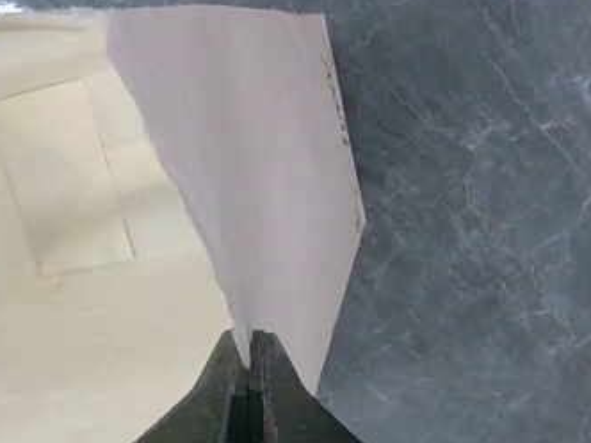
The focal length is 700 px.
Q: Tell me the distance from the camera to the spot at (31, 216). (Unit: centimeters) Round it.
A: 39
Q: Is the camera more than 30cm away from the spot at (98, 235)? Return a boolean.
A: true
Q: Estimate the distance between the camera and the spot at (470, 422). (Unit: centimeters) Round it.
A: 45
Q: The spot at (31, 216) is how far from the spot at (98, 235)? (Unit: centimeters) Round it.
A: 4
